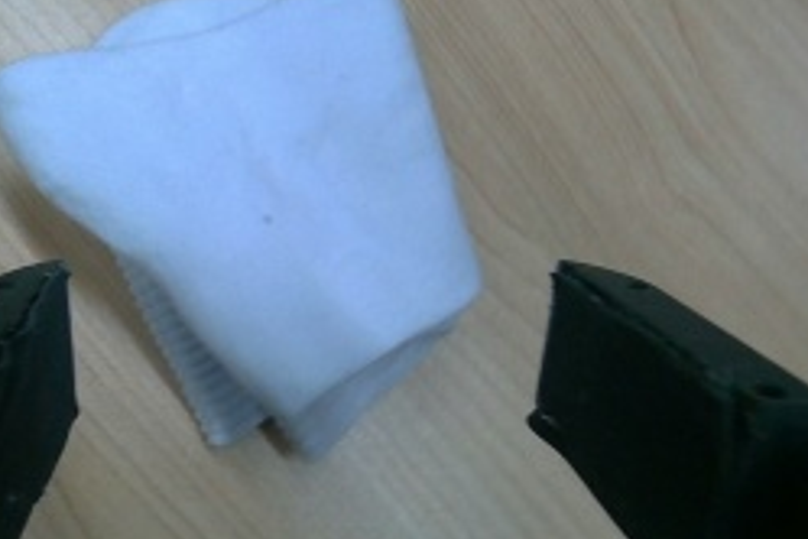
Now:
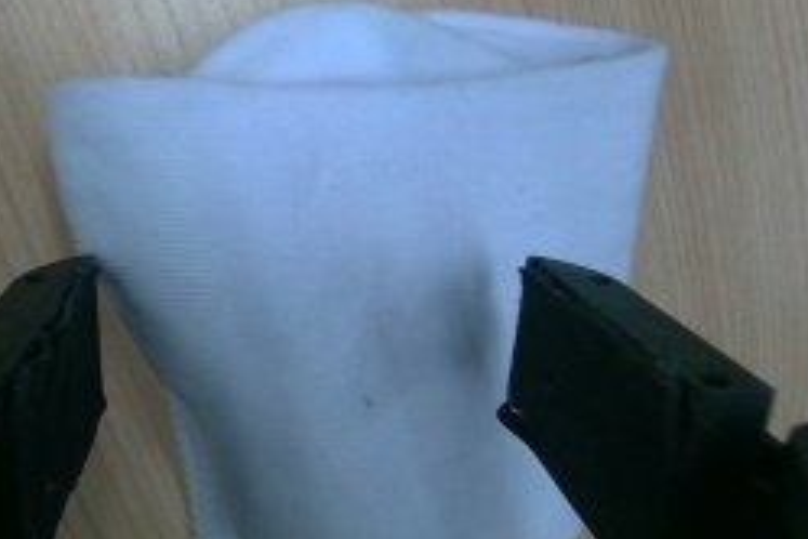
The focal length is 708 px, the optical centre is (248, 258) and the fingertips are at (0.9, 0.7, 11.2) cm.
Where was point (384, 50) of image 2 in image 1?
[203, 16]
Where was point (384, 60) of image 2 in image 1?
[204, 21]
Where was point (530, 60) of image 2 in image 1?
out of view
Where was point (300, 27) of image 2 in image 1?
[142, 18]
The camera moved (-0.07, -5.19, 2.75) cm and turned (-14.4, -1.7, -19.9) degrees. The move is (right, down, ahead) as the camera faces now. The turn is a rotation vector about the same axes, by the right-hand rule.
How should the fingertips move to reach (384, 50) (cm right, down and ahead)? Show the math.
Same point in image 1: (203, 16)
Lens distortion: small
Without the rotation = (203, 16) rotated by (14.4, 1.7, 19.9) degrees = (349, -200)
Parallax in y = -200 - 50 = -250 px
Pixels from centre = -200 - 258 = -458 px
Depth = (focal length * move down - pixels from centre * move ahead) / parallax = (708 * (-5.19) - (-458) * 2.75) / (-250) = (-3674.52 - (-1259.5)) / (-250) = -2415.02 / (-250) = 9.7 cm
Right of the camera = (x - centre x) * depth / focal length = (384 - 248) * 9.7 / 708 = 1.9 cm
Down from the camera = (y - centre y) * depth / focal length = (50 - 258) * 9.7 / 708 = -2.8 cm
Offset = (right, down, depth) - fingertips = (1.9, -2.8, 9.7) - (0.9, 0.7, 11.2) = (1.0, -3.5, -1.5) cm
Between the fingers? no
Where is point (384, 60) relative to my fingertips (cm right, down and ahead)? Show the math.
Same point in image 1: (204, 21)
Lens distortion: small
Without the rotation = (204, 21) rotated by (14.4, 1.7, 19.9) degrees = (348, -194)
Parallax in y = -194 - 60 = -254 px
Pixels from centre = -194 - 258 = -452 px
Depth = (focal length * move down - pixels from centre * move ahead) / parallax = (708 * (-5.19) - (-452) * 2.75) / (-254) = (-3674.52 - (-1243)) / (-254) = -2431.52 / (-254) = 9.6 cm
Right of the camera = (x - centre x) * depth / focal length = (384 - 248) * 9.6 / 708 = 1.8 cm
Down from the camera = (y - centre y) * depth / focal length = (60 - 258) * 9.6 / 708 = -2.7 cm
Offset = (right, down, depth) - fingertips = (1.8, -2.7, 9.6) - (0.9, 0.7, 11.2) = (0.9, -3.4, -1.6) cm
Between the fingers? no
